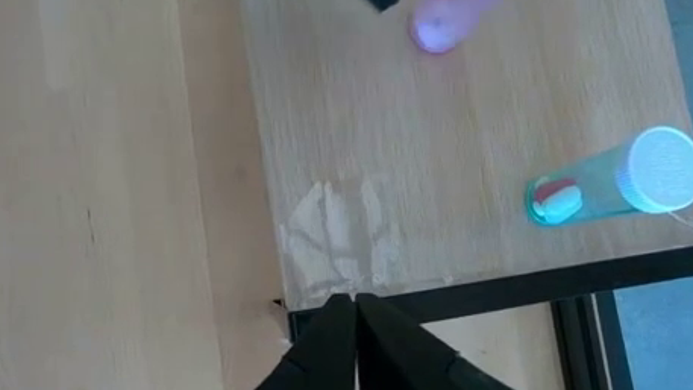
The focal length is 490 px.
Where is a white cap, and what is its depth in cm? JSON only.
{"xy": [661, 173], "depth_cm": 15.2}
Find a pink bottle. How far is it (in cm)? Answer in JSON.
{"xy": [442, 12], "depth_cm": 19.1}
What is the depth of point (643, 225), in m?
0.216
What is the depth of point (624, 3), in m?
0.227
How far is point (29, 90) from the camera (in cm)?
33.6
